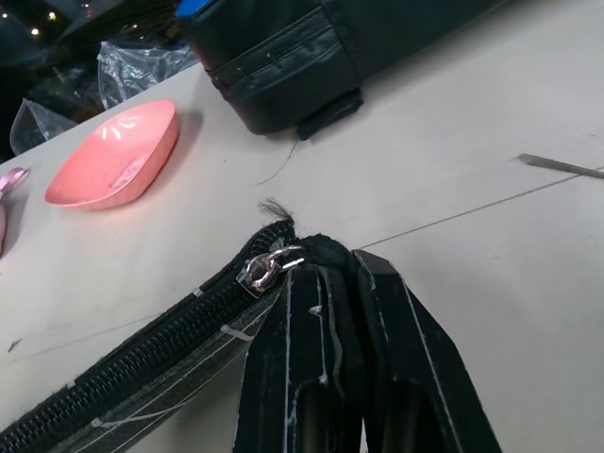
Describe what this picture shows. A gripper's dark jaws are at the end of a black zipper on a pale surface, with a pink dish, a black pouch-like object and some clear plastic farther back.
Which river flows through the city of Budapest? The Danube flows through Budapest.
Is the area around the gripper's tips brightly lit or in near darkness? Brightly lit
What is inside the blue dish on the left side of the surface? The dish on the left is pink, not blue, and it looks mostly empty.
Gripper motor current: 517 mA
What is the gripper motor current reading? 517 mA
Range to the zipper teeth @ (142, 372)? About 0.10 metres
